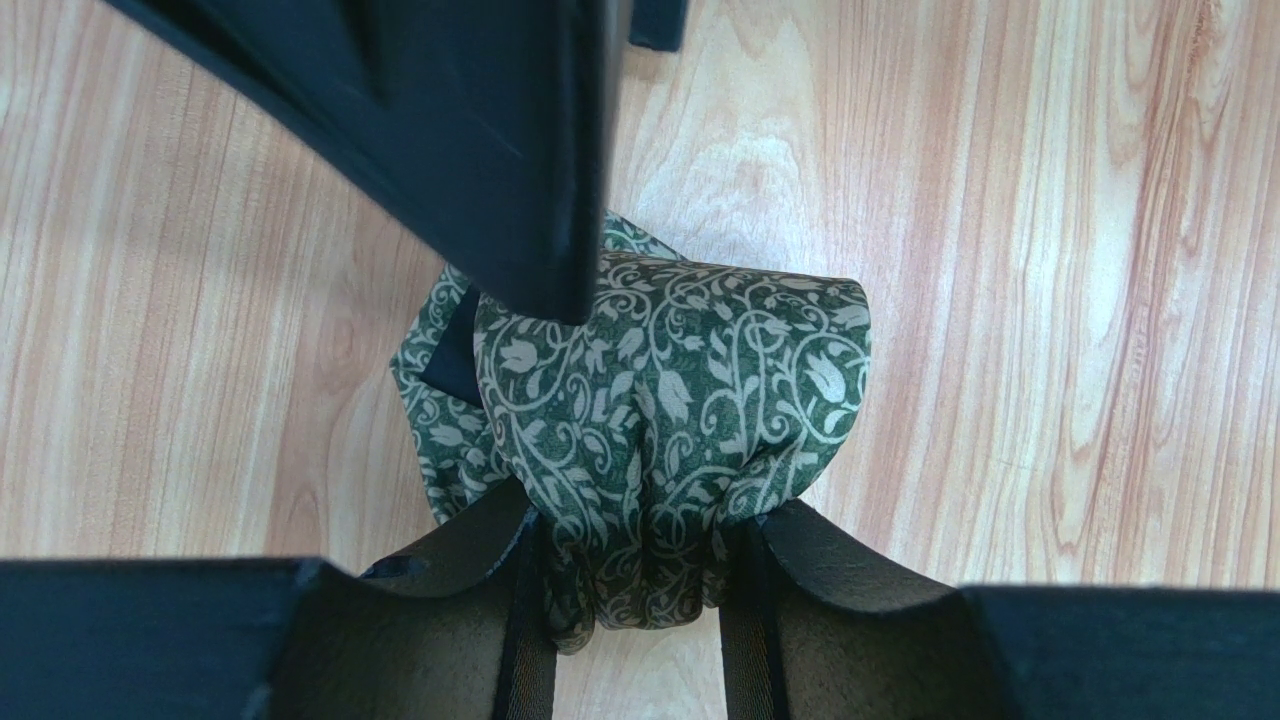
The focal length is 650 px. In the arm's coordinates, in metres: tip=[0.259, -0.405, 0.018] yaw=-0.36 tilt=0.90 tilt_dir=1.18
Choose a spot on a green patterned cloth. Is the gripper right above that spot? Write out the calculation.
Green patterned cloth: at (668, 413)
Spot straight below the gripper: (645, 449)
Gap right in the image ≈ 0.002 m
Gap up in the image ≈ 0.011 m
Image right, in the arm's axes = (cos(yaw), sin(yaw)) = (cos(-0.36), sin(-0.36)) = (0.936, -0.352)
Image up, in the arm's axes = (-sin(yaw), cos(yaw)) = (0.352, 0.936)
Move = gap right · image right + gap up · image up = 0.002 · (0.936, -0.352) + 0.011 · (0.352, 0.936) = (0.006, 0.010) m
New position = tip + move = (0.259, -0.405) + (0.006, 0.010) = (0.265, -0.395) m
Distance to move = √(0.006² + 0.010²) = 0.012 m
Lined up (within 0.02 m)? 0.012 < 0.02, so yes
